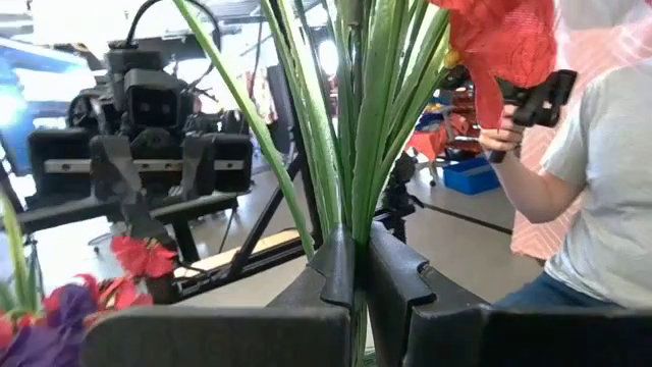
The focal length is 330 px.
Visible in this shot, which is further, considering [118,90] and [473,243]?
[473,243]

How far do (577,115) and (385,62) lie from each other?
29.06 inches

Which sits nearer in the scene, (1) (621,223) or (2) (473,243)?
(1) (621,223)

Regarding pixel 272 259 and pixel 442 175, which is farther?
pixel 442 175

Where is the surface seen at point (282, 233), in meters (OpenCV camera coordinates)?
(-0.123, 0.124, 0.881)

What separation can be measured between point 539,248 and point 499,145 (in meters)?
1.548

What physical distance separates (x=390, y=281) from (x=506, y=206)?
2.770 metres

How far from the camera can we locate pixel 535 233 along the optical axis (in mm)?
1857

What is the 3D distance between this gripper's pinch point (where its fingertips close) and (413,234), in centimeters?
231.3

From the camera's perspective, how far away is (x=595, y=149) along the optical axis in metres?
0.602

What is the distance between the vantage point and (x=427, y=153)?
11.074 ft

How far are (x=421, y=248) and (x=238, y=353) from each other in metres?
2.221

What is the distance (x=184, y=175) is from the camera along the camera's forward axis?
29.3 cm

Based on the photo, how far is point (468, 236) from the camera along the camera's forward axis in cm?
218.5

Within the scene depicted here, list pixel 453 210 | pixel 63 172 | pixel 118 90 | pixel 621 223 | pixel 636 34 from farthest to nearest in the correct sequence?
pixel 453 210 → pixel 636 34 → pixel 621 223 → pixel 118 90 → pixel 63 172

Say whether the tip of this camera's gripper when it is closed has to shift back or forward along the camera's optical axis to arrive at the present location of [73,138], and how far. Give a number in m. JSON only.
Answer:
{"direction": "forward", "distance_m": 0.170}

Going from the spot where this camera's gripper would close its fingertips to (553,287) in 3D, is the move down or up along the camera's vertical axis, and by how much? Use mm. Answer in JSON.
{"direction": "down", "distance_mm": 179}

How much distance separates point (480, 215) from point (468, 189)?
434 mm

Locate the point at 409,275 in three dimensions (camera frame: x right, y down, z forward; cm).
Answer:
(1.7, 1.9, 7.0)

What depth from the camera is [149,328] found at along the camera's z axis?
0.034m

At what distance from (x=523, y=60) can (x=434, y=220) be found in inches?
99.16

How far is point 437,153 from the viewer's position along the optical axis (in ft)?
10.821

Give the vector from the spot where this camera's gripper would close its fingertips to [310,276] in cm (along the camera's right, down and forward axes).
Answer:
(-1.4, 0.0, -4.0)

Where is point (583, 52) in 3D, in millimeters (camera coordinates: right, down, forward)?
(1076, -570, 1378)

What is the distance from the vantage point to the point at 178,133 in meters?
0.335

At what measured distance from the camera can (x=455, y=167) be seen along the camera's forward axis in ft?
9.863

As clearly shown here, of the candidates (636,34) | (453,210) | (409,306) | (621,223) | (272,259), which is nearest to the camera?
(409,306)
